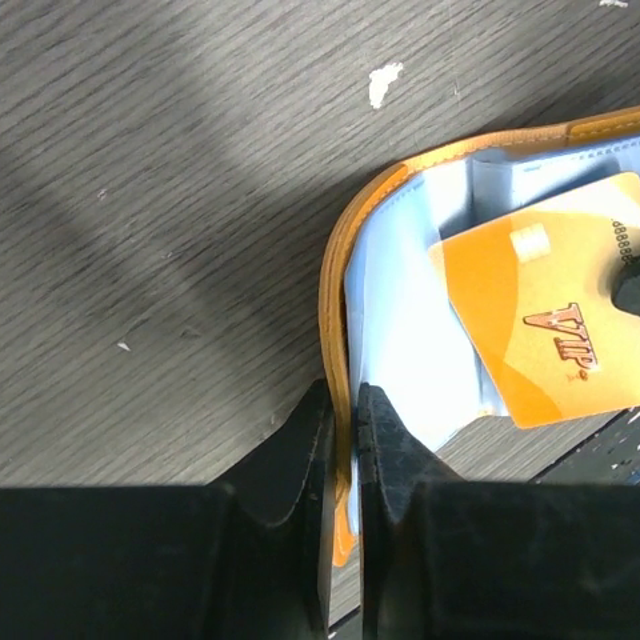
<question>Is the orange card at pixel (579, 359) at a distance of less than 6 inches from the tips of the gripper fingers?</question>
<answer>yes</answer>
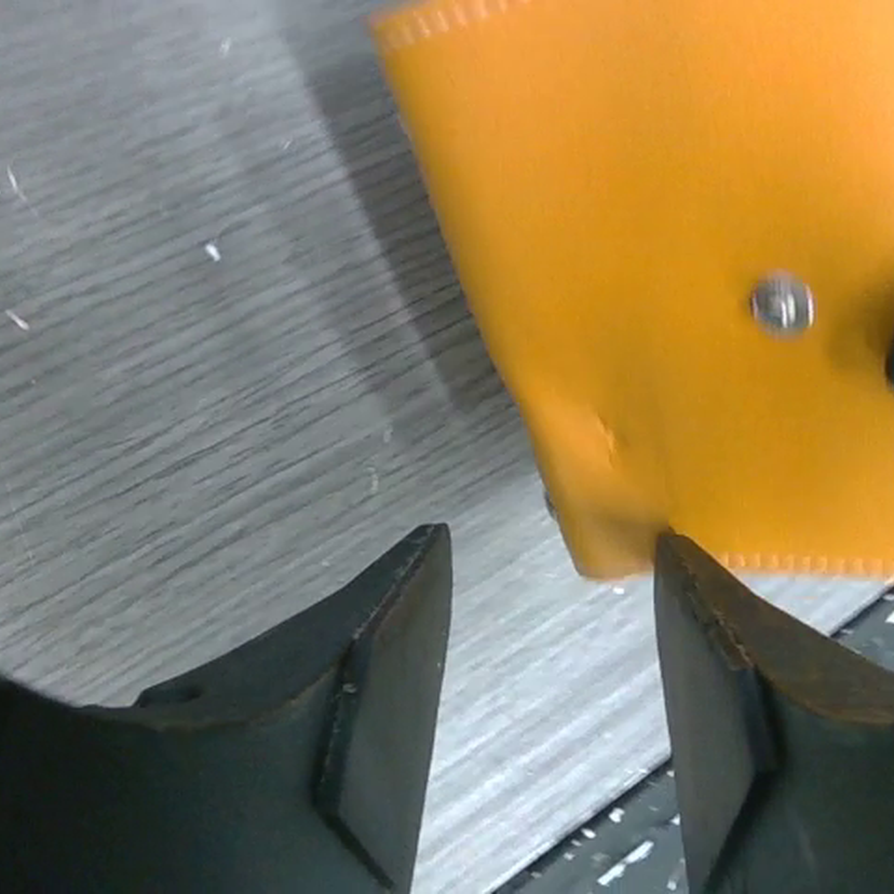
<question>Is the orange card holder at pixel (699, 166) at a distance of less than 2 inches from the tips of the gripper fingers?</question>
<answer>no</answer>
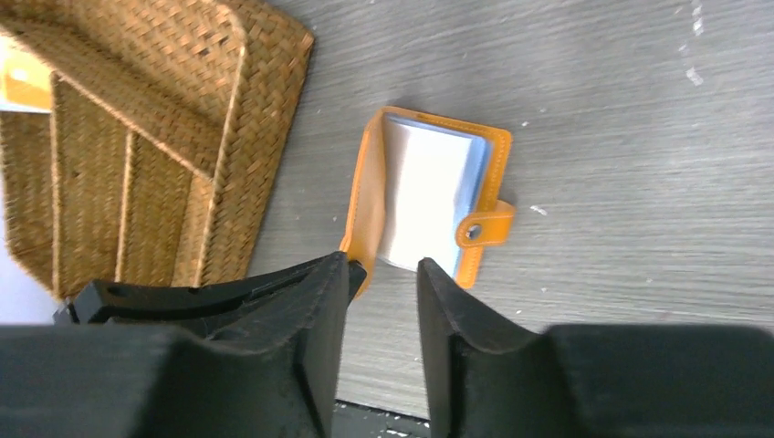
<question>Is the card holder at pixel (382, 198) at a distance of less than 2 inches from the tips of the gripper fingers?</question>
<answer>no</answer>
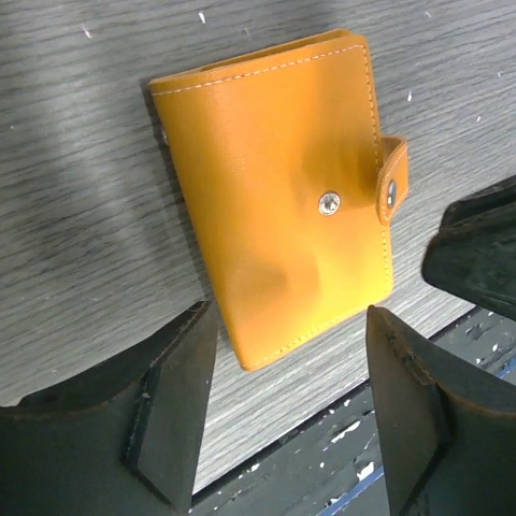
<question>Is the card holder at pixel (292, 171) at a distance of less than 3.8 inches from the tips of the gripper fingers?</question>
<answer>yes</answer>
